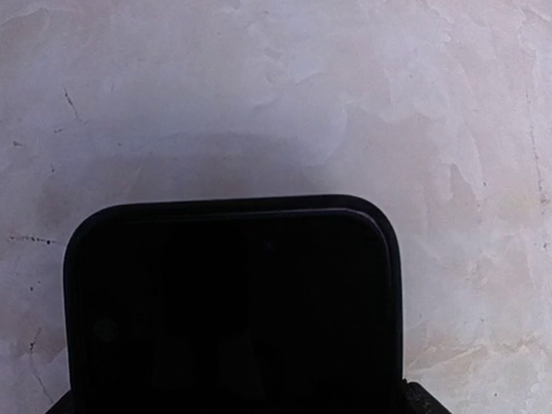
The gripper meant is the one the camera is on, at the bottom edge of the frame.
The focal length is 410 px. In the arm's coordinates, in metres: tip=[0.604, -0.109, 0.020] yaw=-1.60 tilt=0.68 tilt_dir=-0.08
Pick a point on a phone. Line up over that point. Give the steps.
Phone: at (234, 329)
Where the gripper would land: (242, 412)
Offset right in the image ≈ -0.002 m
Offset up in the image ≈ 0.022 m
Image right, in the arm's axes = (cos(yaw), sin(yaw)) = (cos(-1.60), sin(-1.60)) = (-0.029, -1.000)
Image up, in the arm's axes = (-sin(yaw), cos(yaw)) = (1.000, -0.029)
Move = offset right × image right + offset up × image up = -0.002 × (-0.029, -1.000) + 0.022 × (1.000, -0.029) = (0.022, 0.001) m
Target = tip + move = (0.604, -0.109) + (0.022, 0.001) = (0.626, -0.108) m
Length of the move = √(0.022² + 0.001²) = 0.022 m
Already lined up (within 0.02 m)? 0.022 ≥ 0.02, so no
